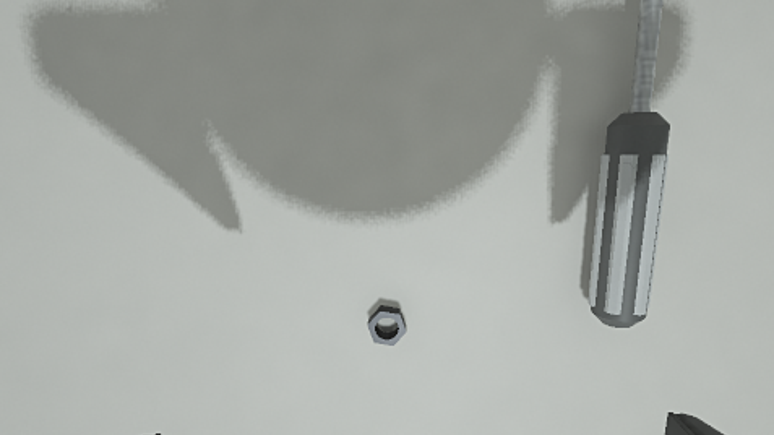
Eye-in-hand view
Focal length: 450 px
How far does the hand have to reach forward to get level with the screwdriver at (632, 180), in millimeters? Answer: About 44 millimeters
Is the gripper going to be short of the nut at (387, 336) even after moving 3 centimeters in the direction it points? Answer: Yes
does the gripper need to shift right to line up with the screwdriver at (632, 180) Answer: Yes
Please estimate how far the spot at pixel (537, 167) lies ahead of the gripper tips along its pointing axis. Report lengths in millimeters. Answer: About 59 millimeters
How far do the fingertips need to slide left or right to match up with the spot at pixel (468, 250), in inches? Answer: Right by 0.6 inches
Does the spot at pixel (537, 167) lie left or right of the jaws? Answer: Right
